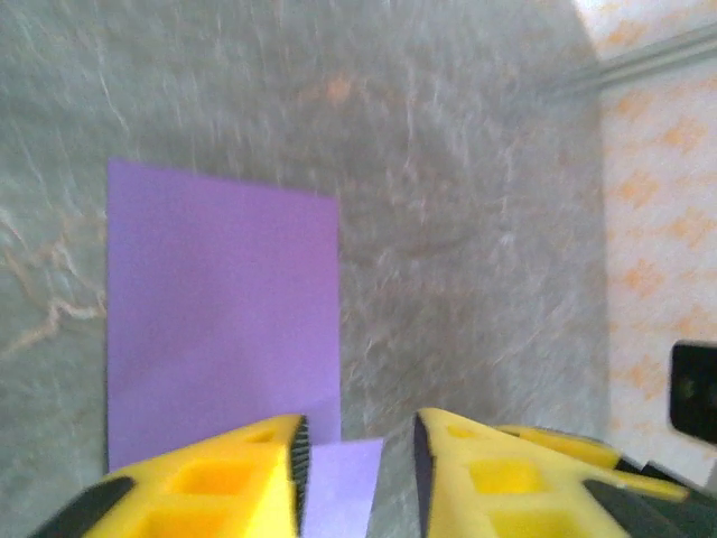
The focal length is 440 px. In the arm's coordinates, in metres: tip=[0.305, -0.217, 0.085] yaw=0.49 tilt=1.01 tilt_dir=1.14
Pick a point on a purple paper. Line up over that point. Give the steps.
Purple paper: at (222, 268)
Going straight down, the gripper lands at: (176, 393)
Error right in the picture ≈ 0.017 m
Error up in the picture ≈ 0.042 m
Picture right, in the arm's axes = (cos(yaw), sin(yaw)) = (cos(0.49), sin(0.49)) = (0.882, 0.471)
Picture up, in the arm's axes = (-sin(yaw), cos(yaw)) = (-0.471, 0.882)
Move = error right * picture right + error up * picture up = 0.017 * (0.882, 0.471) + 0.042 * (-0.471, 0.882) = (-0.005, 0.045) m
Target = tip + move = (0.305, -0.217) + (-0.005, 0.045) = (0.300, -0.172) m
Length of the move = sqrt((-0.005)^2 + 0.045^2) = 0.045 m
Lined up before moving (within 0.02 m)? 0.045 >= 0.02, so no
